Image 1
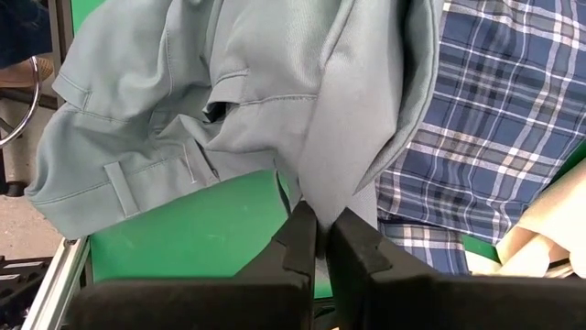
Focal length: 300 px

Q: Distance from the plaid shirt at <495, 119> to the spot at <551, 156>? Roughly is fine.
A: 0.07 meters
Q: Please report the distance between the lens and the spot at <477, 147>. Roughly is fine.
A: 0.25 meters
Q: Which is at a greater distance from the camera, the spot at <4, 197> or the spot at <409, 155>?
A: The spot at <4, 197>
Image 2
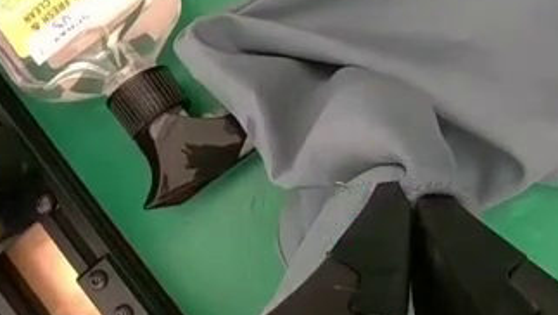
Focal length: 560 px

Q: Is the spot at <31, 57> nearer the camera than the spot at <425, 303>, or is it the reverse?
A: The spot at <425, 303>
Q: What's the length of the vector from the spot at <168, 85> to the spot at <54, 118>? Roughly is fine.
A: 0.08 meters
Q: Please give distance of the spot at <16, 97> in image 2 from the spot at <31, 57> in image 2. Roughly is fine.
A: 0.05 meters
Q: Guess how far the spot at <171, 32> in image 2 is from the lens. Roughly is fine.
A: 0.28 meters
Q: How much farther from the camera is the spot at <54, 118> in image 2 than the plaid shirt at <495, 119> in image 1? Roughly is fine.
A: 0.07 meters
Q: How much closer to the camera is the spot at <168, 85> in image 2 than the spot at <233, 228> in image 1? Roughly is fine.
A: 0.06 meters
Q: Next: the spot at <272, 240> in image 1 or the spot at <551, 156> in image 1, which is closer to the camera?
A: The spot at <272, 240> in image 1
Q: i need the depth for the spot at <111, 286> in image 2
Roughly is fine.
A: 0.28 meters
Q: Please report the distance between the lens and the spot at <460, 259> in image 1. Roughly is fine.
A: 0.30 meters
